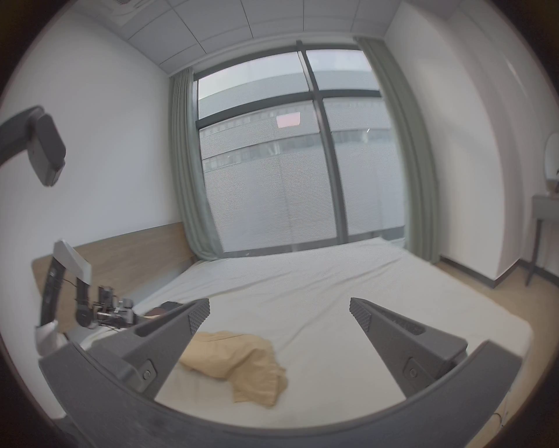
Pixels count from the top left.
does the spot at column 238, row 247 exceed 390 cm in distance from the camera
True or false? false
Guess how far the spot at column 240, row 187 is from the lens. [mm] about 1542 mm
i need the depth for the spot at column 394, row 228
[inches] about 52 in
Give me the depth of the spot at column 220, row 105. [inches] about 57 in
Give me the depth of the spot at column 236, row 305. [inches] about 28 in
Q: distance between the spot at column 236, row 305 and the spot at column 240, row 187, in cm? about 117 cm
